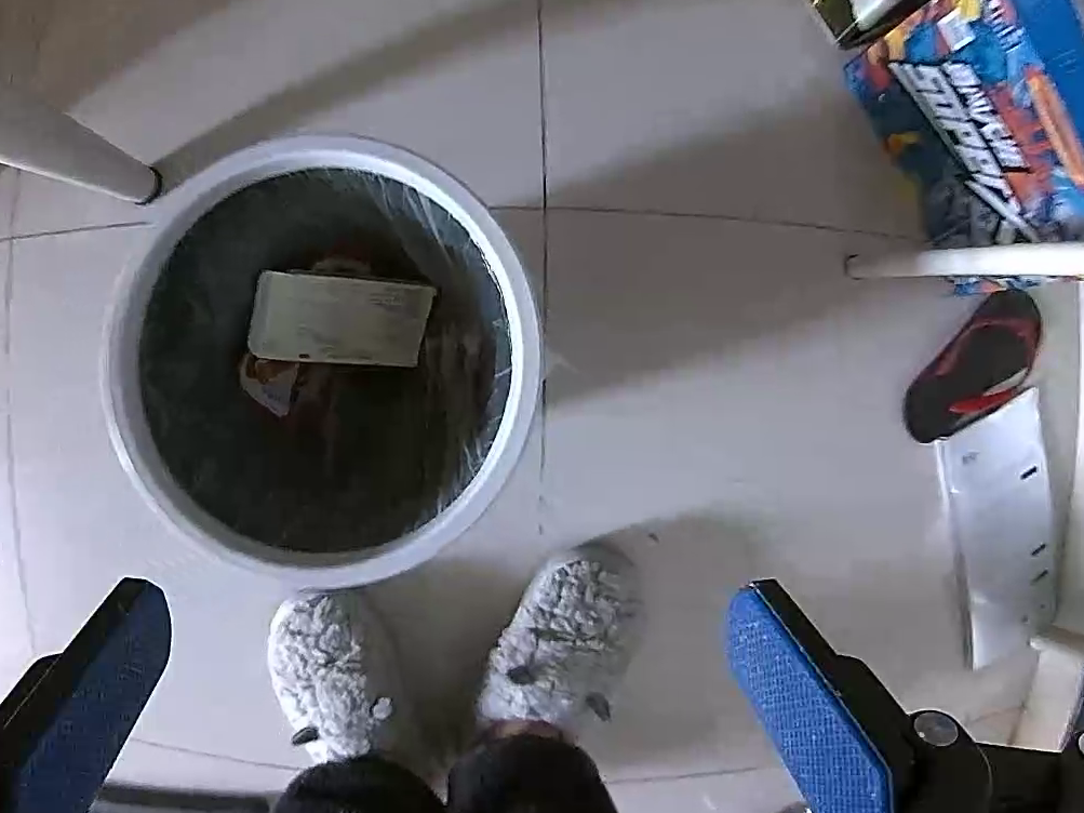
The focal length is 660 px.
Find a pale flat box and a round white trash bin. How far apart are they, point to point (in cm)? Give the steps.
Pale flat box: pixel (343, 319), depth ~ 49.3 cm
Round white trash bin: pixel (525, 350), depth ~ 32.1 cm
Offset in the image plane ~ 12.3 cm
Depth offset = 49.3 - 32.1 = 17.2 cm
Distance = sqrt(offset in the image plane**2 + depth offset**2) = sqrt(12.3**2 + 17.2**2) = 21.1 cm
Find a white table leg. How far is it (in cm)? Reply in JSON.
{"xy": [95, 161], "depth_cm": 48.2}
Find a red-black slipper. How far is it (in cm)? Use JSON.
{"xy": [972, 361], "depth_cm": 54.8}
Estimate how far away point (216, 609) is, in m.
0.621
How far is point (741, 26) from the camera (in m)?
0.557
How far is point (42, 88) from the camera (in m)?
0.611
